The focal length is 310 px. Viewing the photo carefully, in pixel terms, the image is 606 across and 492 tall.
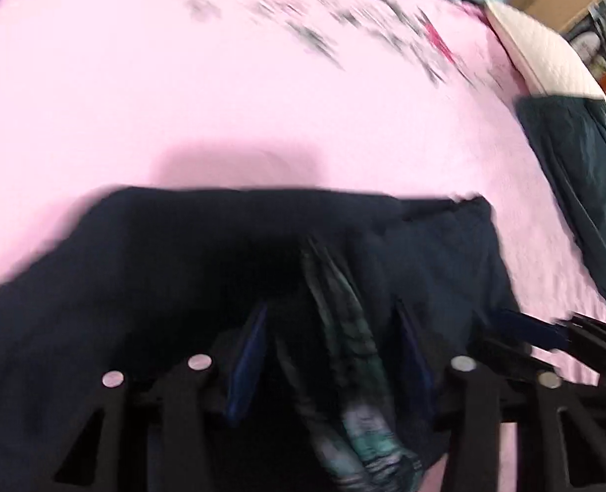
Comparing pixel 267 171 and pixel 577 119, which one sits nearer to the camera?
pixel 267 171

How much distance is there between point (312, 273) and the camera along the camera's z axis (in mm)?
134

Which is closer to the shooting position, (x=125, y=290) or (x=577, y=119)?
(x=125, y=290)

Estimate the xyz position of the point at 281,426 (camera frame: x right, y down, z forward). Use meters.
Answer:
(-0.010, 0.077, 0.114)

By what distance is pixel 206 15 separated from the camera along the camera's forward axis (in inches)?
7.84

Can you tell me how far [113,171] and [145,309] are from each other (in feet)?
0.288

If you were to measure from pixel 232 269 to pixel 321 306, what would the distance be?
0.042 meters

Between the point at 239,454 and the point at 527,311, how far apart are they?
29.1 centimetres

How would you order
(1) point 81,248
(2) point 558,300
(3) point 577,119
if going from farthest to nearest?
1. (3) point 577,119
2. (2) point 558,300
3. (1) point 81,248

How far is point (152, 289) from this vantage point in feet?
0.382

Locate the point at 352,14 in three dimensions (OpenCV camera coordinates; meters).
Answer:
(0.051, -0.265, 0.273)

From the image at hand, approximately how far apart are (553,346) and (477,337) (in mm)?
56

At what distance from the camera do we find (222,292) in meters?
0.130

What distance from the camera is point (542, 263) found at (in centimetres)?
29.1

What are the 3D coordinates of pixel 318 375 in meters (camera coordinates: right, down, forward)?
(0.006, 0.055, 0.121)

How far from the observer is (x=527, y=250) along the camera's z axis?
11.08 inches

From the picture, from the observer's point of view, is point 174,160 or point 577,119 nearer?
point 174,160

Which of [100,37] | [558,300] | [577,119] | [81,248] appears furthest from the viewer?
[577,119]

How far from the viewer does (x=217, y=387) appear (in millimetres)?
72

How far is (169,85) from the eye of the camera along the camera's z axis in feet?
0.568

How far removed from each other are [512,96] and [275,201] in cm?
59.6

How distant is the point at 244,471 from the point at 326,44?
0.320 meters

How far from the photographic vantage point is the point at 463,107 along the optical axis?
314 mm
